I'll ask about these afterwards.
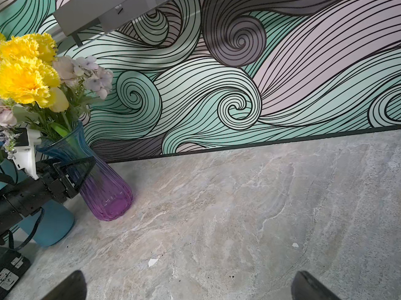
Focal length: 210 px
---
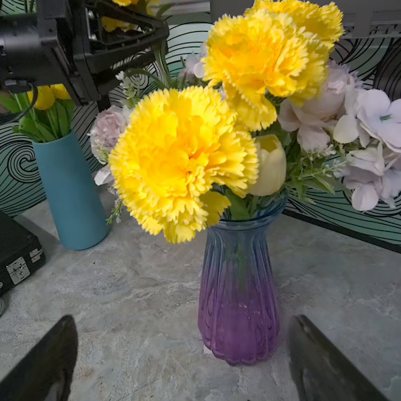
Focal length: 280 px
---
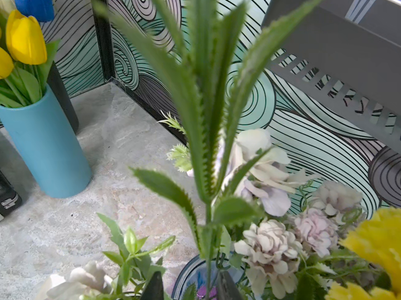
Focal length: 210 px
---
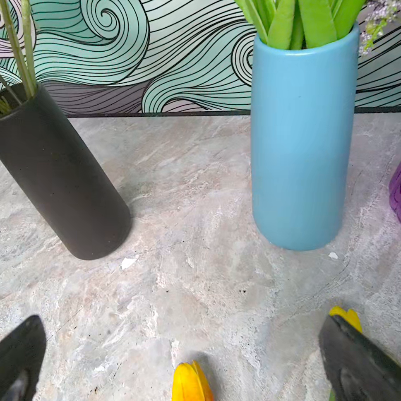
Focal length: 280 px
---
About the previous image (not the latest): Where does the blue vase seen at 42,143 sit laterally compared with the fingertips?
Just about 23.0 centimetres to the left.
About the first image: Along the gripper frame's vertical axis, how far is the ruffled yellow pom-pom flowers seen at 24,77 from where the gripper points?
Just 6.4 centimetres up.
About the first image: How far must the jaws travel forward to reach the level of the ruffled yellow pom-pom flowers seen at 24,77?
24.5 centimetres forward.
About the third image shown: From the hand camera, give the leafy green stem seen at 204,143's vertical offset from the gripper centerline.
Approximately 6.5 centimetres up.
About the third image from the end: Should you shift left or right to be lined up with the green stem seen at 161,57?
The green stem seen at 161,57? left.
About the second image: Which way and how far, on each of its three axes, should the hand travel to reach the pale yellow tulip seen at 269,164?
6.2 centimetres to the right, 0.7 centimetres up and 11.3 centimetres forward, relative to the hand.
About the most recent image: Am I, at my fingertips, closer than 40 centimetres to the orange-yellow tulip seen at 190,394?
yes
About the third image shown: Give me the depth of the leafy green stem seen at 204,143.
6.5 centimetres.
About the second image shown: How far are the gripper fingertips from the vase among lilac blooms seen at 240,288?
The vase among lilac blooms seen at 240,288 is 23.0 centimetres away.
